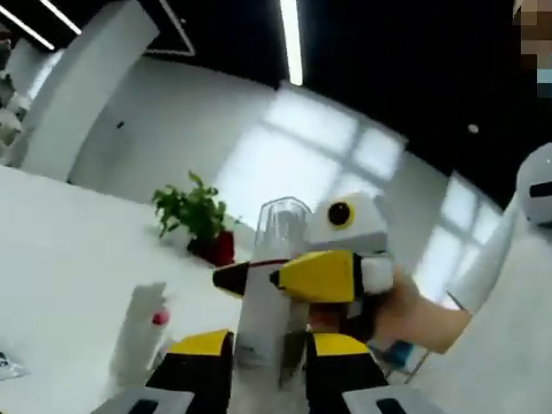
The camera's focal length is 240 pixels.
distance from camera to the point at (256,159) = 2.68m.
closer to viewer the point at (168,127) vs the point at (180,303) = The point at (180,303).
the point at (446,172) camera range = 2.49m.
